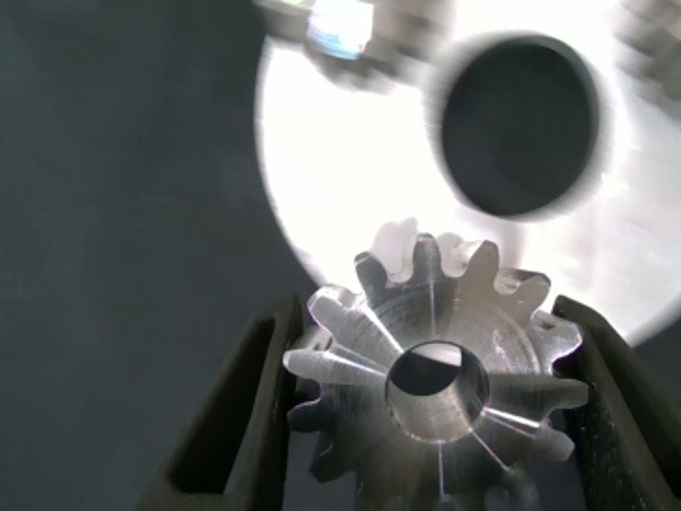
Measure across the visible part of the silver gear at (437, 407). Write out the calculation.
Actual size ≈ 4.3 cm
Edges: (421, 235), (447, 501)
Size in pixels = √((447 − 421)² + (501 − 235)²) = 267 px
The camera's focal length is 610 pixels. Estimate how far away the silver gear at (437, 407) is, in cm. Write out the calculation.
Distance = focal length × actual size / size in pixels = 610 × 4.3 / 267 = 9.8 cm
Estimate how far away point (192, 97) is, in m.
0.172
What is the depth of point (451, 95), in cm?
17.1
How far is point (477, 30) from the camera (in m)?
0.164
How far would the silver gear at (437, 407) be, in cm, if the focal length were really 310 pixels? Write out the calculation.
Distance = focal length × actual size / size in pixels = 310 × 4.3 / 267 = 5.0 cm
